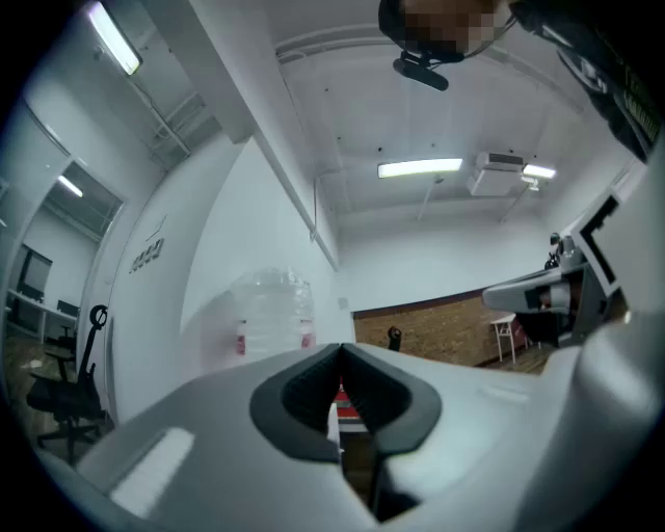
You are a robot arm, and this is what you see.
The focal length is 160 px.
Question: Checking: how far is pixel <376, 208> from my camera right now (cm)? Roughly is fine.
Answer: 255

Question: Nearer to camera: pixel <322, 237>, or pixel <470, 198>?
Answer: pixel <322, 237>

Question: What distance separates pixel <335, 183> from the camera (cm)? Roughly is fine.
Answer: 207

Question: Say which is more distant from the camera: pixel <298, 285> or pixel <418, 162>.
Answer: pixel <418, 162>

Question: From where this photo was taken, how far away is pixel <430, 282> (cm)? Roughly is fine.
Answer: 229

